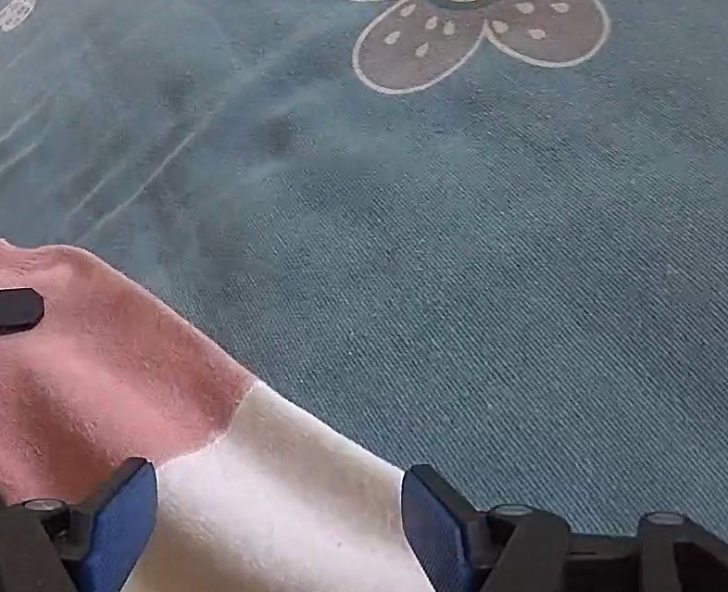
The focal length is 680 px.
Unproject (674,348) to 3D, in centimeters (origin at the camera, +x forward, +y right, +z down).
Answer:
(19.8, 9.6, 1.5)

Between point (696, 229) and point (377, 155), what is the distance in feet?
0.427

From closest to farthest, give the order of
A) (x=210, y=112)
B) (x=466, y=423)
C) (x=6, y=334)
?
1. (x=466, y=423)
2. (x=6, y=334)
3. (x=210, y=112)

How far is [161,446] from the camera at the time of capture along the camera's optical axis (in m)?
0.236

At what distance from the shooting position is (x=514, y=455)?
0.201 meters

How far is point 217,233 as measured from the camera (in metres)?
0.291

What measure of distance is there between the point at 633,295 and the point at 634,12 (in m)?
0.140

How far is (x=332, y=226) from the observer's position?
270 millimetres

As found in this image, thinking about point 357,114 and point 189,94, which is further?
point 189,94

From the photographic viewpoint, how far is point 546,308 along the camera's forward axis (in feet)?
0.724

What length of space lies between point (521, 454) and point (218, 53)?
272mm

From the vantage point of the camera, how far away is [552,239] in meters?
0.232

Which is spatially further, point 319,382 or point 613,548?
point 319,382

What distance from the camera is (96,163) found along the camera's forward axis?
0.353m

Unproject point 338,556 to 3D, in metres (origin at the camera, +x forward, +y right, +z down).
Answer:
(0.197, -0.006, 0.077)

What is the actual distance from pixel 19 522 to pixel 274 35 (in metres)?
0.316

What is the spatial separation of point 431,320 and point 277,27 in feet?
0.671

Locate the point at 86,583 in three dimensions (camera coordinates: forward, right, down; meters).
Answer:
(0.085, -0.038, 0.040)

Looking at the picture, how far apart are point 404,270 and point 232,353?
71 millimetres

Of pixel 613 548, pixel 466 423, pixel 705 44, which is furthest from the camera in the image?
pixel 705 44

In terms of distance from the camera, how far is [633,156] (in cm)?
23.6

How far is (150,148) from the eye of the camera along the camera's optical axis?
341mm

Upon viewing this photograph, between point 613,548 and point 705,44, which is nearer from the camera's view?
point 613,548
